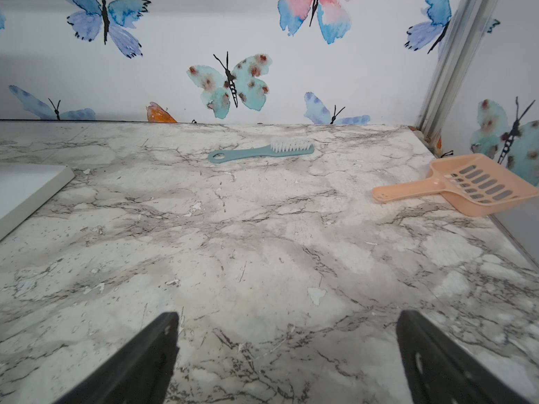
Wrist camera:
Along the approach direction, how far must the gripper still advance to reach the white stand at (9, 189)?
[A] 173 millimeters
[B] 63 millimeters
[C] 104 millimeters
A
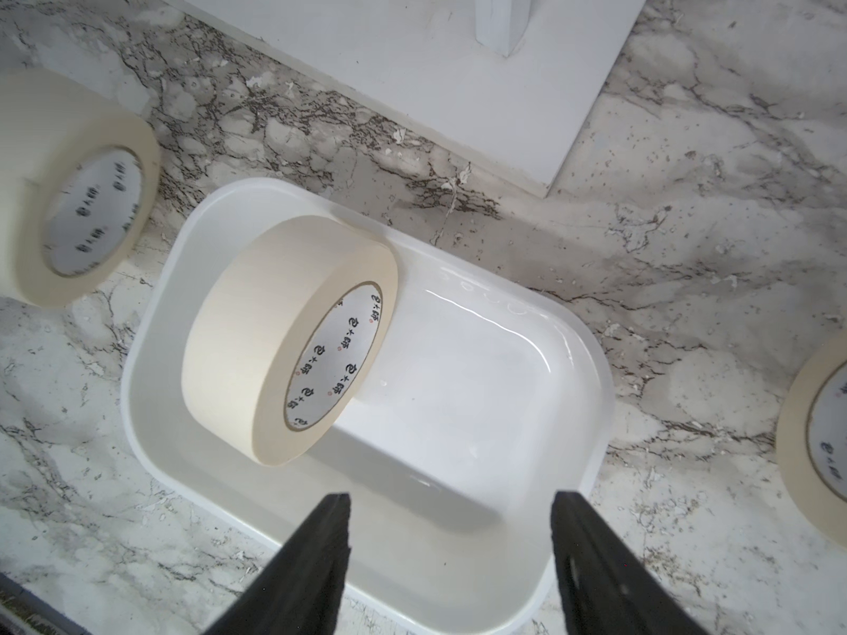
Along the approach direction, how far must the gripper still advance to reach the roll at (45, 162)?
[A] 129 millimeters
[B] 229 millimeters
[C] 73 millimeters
A
